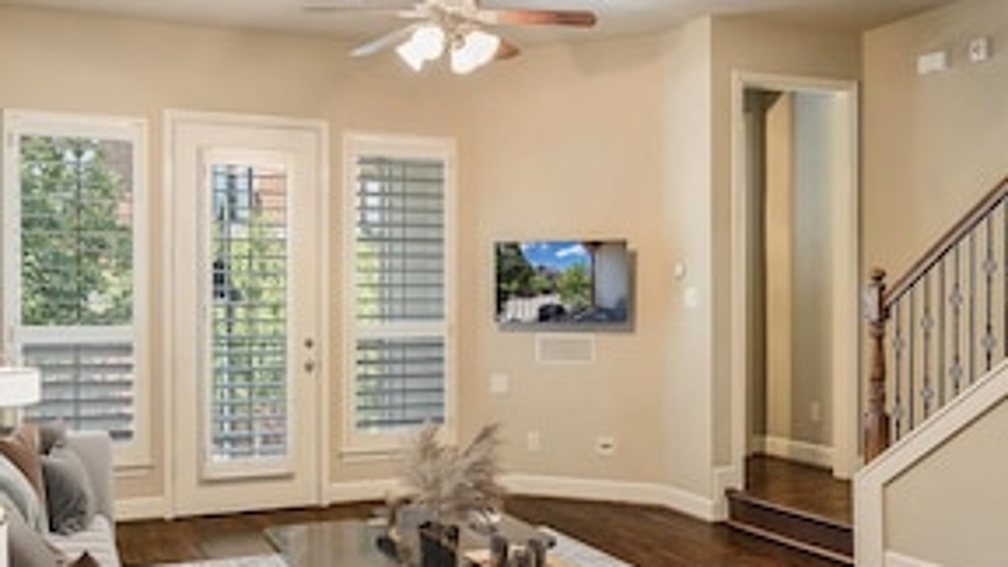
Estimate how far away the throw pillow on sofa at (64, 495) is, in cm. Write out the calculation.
Edge pixels: (63, 446), (71, 534)
Real size ≈ 36.2 cm
Apparent size = √((71 - 63)² + (534 - 446)²) = 88 px
Focal length ≈ 970 px
Depth = focal length · real size / apparent size = 970 · 36.2 / 88 = 399.0 cm
